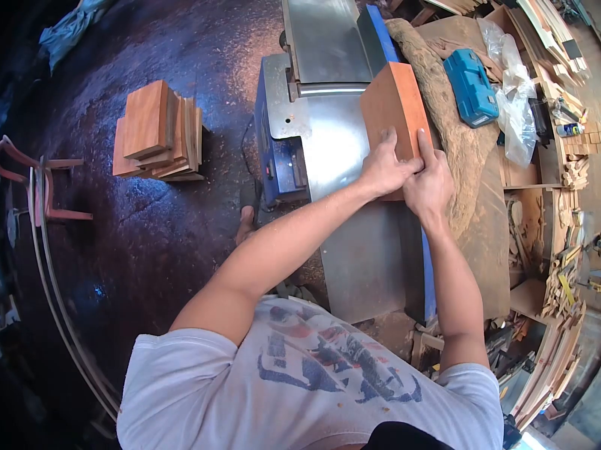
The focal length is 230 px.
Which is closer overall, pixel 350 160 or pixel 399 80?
pixel 399 80

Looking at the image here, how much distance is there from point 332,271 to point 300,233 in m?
0.26

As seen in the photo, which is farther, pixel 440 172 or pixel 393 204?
pixel 393 204

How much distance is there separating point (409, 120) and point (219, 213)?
1100mm

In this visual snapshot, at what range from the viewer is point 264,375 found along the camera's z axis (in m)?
0.18

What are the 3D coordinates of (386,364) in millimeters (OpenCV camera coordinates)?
(103, 178, 238)

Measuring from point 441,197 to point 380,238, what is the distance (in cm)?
24.5

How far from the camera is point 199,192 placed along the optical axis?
4.029 feet

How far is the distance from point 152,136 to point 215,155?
0.60 meters

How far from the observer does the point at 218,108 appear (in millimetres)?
1200

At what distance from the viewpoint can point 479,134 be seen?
0.99 meters

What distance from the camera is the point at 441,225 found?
0.31 m

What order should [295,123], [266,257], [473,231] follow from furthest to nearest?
1. [473,231]
2. [295,123]
3. [266,257]

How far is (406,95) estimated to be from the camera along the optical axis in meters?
0.34

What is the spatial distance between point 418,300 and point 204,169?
1237mm

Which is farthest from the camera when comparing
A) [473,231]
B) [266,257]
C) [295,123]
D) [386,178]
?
[473,231]

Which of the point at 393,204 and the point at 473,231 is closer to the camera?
the point at 393,204

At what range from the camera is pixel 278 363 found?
0.20 m

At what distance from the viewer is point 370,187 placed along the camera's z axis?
1.071ft

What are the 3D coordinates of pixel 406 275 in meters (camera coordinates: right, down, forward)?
(0.281, 0.138, 0.561)

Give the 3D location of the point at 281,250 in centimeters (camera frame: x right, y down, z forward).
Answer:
(-2.5, 3.4, 30.5)

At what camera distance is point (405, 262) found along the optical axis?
551mm

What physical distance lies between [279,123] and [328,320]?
1.388 ft
